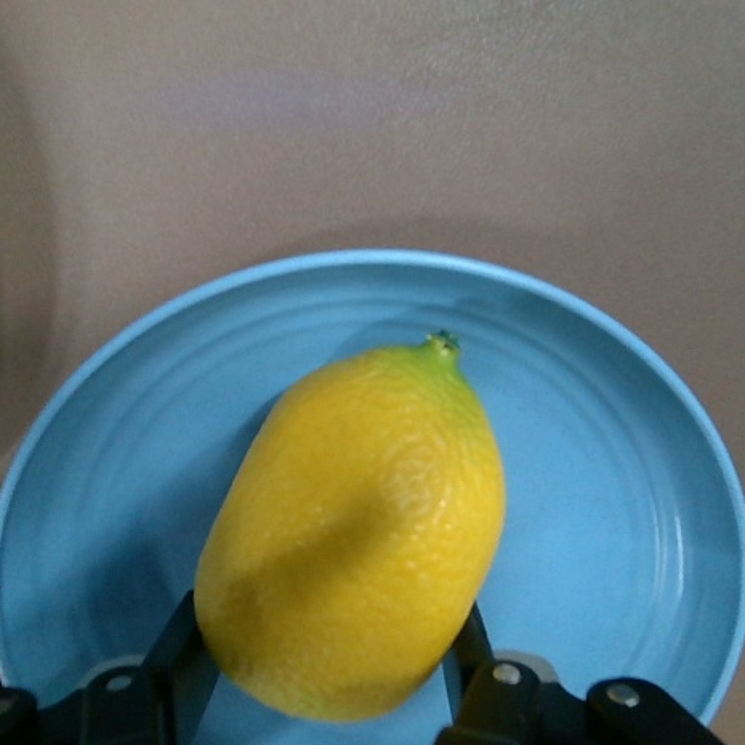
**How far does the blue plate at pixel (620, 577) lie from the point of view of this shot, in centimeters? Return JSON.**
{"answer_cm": 18.0}

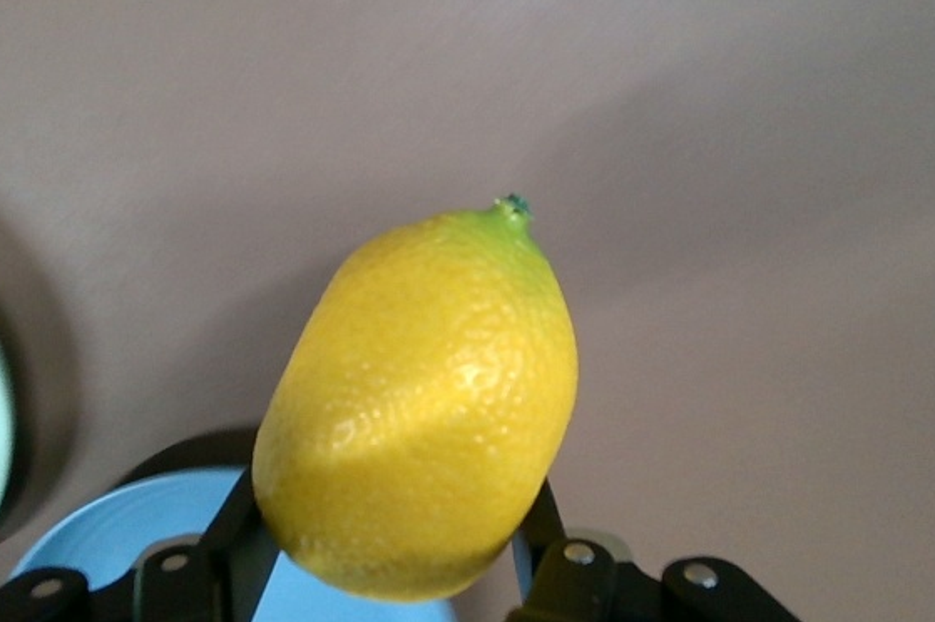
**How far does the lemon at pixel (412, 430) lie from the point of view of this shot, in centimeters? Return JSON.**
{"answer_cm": 11.5}

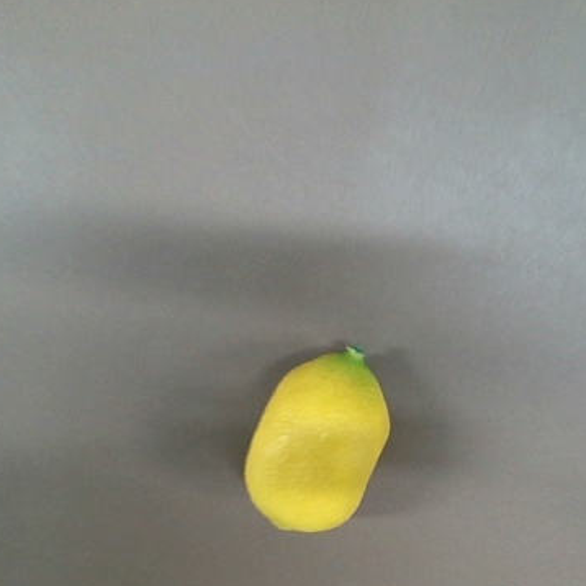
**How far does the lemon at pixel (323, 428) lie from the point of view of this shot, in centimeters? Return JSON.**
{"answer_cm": 27.5}

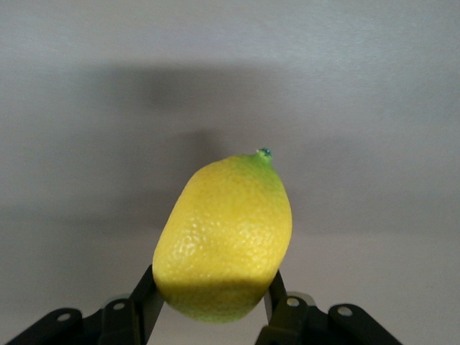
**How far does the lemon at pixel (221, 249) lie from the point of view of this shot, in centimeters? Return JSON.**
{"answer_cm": 11.3}

